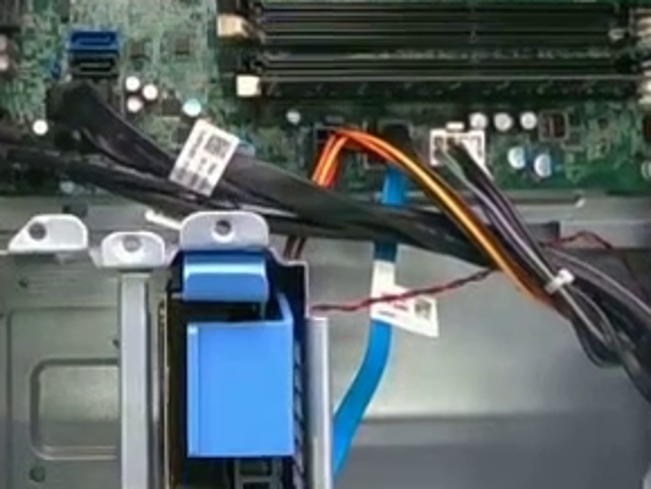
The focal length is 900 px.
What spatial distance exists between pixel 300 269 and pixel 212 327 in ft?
0.077

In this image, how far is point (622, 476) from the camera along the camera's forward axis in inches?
13.98

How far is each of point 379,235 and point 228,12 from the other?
0.094 meters

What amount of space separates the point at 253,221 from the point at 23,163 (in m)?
0.120

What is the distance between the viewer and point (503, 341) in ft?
1.149

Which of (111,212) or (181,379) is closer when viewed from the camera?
(181,379)

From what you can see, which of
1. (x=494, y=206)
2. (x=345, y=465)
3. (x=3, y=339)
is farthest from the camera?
(x=345, y=465)

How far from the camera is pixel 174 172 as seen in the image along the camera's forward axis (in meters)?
0.249

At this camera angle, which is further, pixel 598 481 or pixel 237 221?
pixel 598 481

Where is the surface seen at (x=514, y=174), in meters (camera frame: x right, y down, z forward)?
(0.067, -0.025, 0.331)

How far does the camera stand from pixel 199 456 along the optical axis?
6.89 inches

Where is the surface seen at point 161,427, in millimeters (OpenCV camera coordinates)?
(-33, 37, 180)

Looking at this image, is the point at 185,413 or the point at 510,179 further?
the point at 510,179

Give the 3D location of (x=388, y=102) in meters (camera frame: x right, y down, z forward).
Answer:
(0.022, -0.050, 0.318)

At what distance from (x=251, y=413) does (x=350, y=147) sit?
0.442ft

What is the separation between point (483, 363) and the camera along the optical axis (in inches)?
13.73

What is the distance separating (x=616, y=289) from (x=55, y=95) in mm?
180

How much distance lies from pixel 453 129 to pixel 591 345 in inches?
3.21

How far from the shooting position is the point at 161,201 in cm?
25.8

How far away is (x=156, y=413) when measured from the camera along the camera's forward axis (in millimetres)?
179

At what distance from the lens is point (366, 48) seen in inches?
12.35

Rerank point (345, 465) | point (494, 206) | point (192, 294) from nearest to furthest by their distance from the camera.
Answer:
point (192, 294)
point (494, 206)
point (345, 465)

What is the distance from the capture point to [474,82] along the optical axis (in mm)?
300
